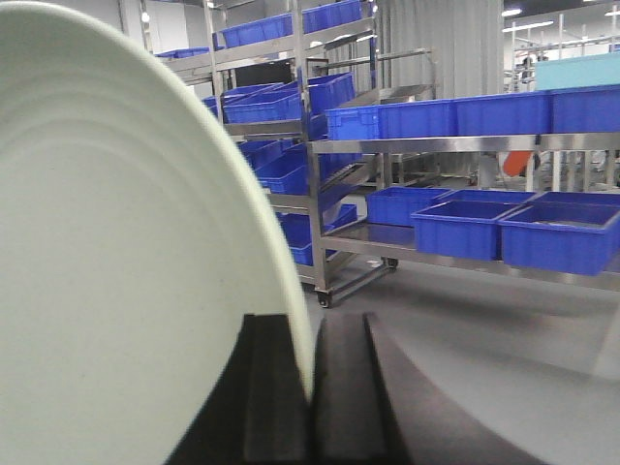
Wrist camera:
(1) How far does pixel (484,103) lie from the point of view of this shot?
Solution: Pixel (484,103) lies at roughly 191 centimetres from the camera.
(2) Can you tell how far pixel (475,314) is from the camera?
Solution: The distance from the camera to pixel (475,314) comes out to 227 centimetres.
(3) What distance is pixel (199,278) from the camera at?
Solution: The distance from the camera to pixel (199,278) is 15 centimetres.
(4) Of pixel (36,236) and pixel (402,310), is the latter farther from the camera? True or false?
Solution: True.
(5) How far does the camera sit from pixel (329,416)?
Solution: Looking through the camera, pixel (329,416) is about 8 centimetres away.
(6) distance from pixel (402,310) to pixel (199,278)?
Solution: The distance separating pixel (402,310) and pixel (199,278) is roughly 232 centimetres.
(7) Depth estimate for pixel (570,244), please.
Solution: Pixel (570,244) has a depth from the camera of 171 centimetres.
